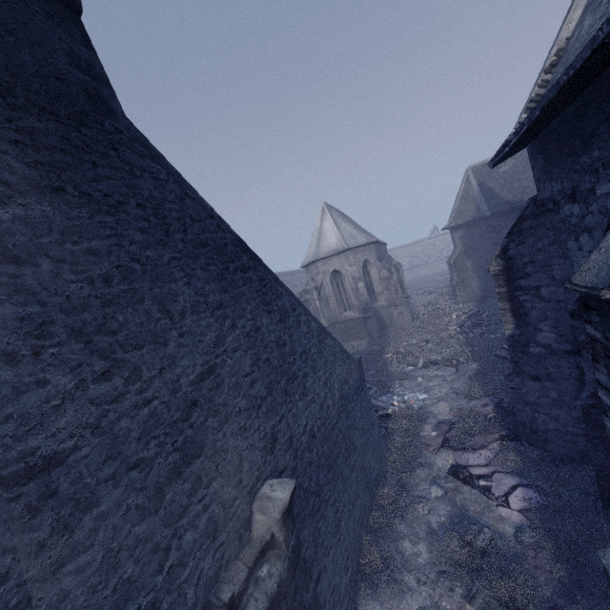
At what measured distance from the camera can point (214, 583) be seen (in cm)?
322

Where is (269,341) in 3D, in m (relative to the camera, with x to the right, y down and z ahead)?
(-0.60, 0.62, 5.16)

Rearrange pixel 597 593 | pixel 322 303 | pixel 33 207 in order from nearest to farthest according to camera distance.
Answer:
pixel 33 207 < pixel 597 593 < pixel 322 303

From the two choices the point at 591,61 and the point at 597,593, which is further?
the point at 597,593

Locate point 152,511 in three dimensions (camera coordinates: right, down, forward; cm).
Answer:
(-140, 190, 281)

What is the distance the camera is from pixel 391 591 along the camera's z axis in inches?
218

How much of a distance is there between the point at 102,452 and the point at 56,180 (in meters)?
2.42

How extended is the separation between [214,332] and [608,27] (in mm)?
4848

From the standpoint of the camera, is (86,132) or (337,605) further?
(337,605)

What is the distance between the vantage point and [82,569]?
220cm

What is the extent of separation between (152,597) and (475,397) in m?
11.4

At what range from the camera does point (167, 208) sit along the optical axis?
12.7 ft

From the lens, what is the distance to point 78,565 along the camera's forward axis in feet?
7.18

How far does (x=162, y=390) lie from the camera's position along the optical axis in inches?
126

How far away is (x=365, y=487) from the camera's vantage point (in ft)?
23.6

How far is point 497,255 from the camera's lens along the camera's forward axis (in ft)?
22.9

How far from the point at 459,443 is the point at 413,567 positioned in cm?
371

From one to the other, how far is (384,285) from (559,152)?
19813 mm

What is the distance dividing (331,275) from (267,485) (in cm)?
2087

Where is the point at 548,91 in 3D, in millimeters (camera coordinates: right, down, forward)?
(2876, -2515, 3602)

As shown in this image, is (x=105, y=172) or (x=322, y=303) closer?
(x=105, y=172)

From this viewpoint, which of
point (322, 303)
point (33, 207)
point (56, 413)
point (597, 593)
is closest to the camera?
point (56, 413)

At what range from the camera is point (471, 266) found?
87.3 ft
